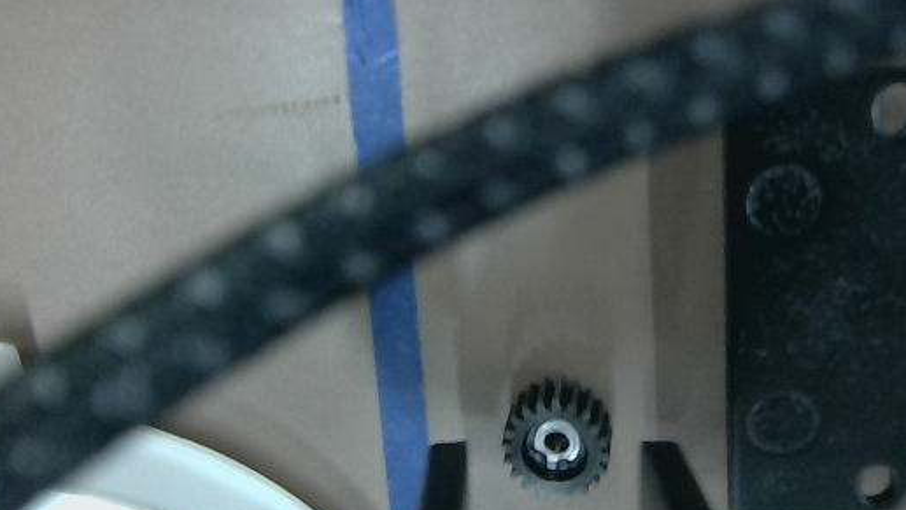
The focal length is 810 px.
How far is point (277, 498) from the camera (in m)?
0.18
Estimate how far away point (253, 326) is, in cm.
16.3
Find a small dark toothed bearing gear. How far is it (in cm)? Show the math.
Pixel: (558, 428)
Edges: (545, 490), (572, 383)
Apparent size = √((572 − 545)² + (490 − 383)²) = 110 px
True size ≈ 2.2 cm
Distance from the camera = focal length × true size ÷ apparent size = 810 × 2.2 ÷ 110 = 16.2 cm
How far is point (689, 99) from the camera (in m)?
0.15
